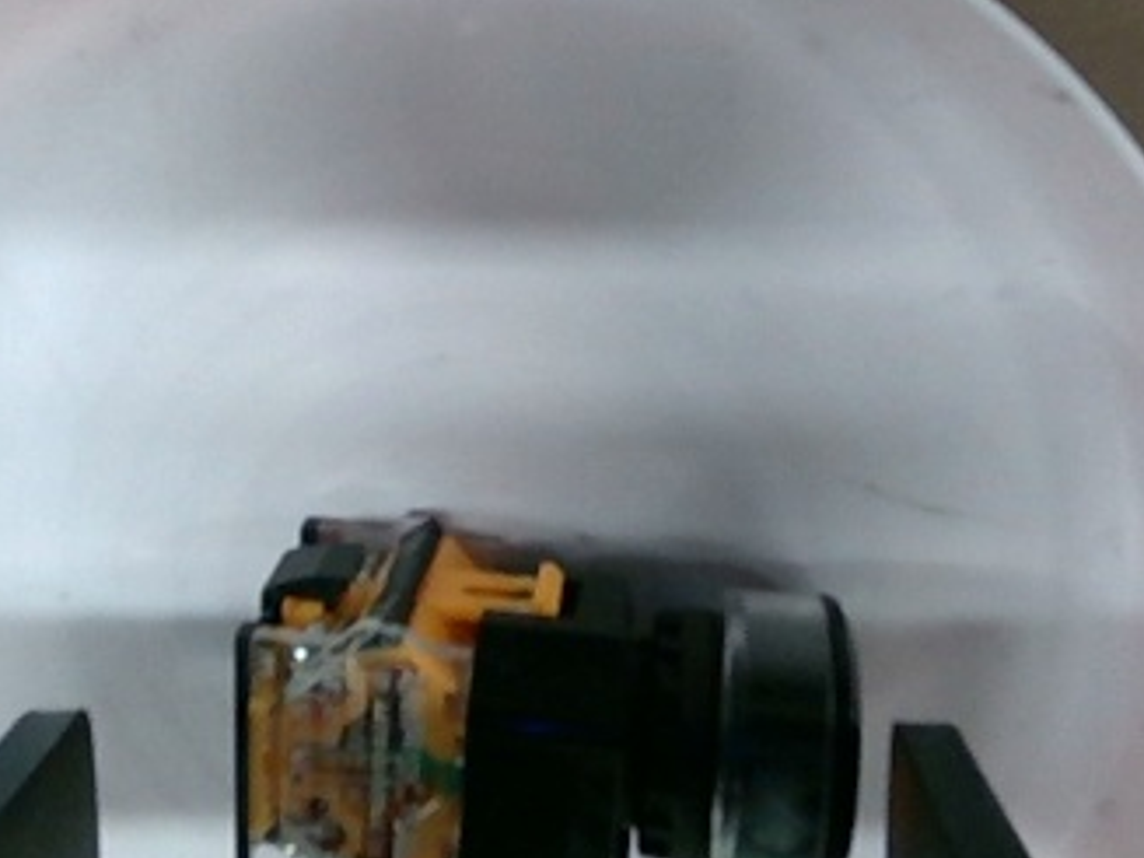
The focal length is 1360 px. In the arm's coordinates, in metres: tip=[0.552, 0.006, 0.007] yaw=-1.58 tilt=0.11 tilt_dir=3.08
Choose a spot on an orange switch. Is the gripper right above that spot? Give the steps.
Orange switch: at (502, 740)
Going straight down, the gripper lands at: (503, 754)
Error right in the picture ≈ 0.002 m
Error up in the picture ≈ 0.013 m
Picture right, in the arm's axes = (cos(yaw), sin(yaw)) = (cos(-1.58), sin(-1.58)) = (-0.009, -1.000)
Picture up, in the arm's axes = (-sin(yaw), cos(yaw)) = (1.000, -0.009)
Move = error right × picture right + error up × picture up = 0.002 × (-0.009, -1.000) + 0.013 × (1.000, -0.009) = (0.013, -0.002) m
Target = tip + move = (0.552, 0.006) + (0.013, -0.002) = (0.565, 0.004) m
Distance to move = √(0.013² + (-0.002)²) = 0.013 m
Lined up (within 0.02 m)? 0.013 < 0.02, so yes
